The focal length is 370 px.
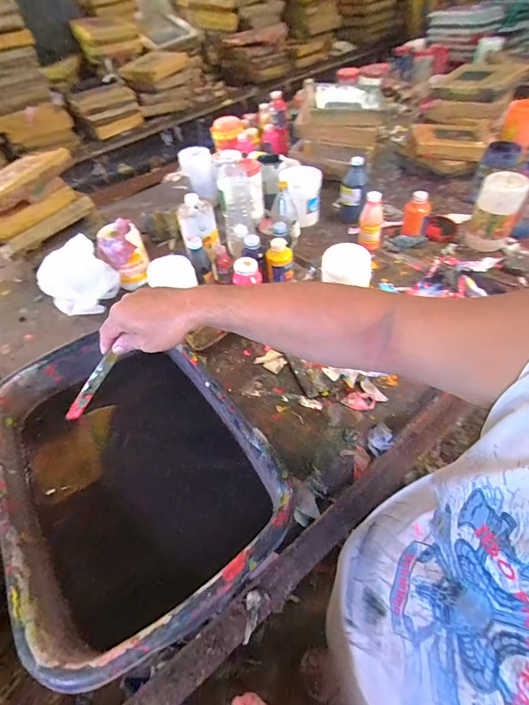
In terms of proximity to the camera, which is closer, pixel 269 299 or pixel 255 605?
pixel 269 299

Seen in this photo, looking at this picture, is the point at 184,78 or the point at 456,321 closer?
the point at 456,321

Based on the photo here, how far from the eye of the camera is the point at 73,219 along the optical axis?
3.529ft

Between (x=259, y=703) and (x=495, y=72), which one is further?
(x=495, y=72)

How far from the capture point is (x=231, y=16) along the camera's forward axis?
2117mm

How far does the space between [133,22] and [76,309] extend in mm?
2040

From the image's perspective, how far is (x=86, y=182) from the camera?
178.3 cm

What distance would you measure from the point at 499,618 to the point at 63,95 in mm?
2083

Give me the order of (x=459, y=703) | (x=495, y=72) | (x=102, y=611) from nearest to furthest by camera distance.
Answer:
(x=459, y=703)
(x=102, y=611)
(x=495, y=72)

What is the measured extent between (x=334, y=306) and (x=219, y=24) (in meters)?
2.553

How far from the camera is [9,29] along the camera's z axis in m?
1.349

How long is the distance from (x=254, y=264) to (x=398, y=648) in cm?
68.5

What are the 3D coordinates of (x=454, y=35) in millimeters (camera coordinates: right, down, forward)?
(1067, -1782, 2063)

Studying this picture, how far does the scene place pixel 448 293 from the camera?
0.833 meters

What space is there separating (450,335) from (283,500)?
0.256 meters

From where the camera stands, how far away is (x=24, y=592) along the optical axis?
0.396m

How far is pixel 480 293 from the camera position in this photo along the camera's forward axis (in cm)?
85.8

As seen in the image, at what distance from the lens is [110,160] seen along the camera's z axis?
176.2 cm

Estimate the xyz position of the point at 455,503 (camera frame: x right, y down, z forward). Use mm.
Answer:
(163, 128, 313)

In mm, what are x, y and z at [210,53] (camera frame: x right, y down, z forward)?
(-299, -1663, 2041)

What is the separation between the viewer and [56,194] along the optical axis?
1030mm

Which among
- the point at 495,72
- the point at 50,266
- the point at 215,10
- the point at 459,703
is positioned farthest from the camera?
the point at 215,10

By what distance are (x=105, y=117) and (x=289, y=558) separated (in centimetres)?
190.5
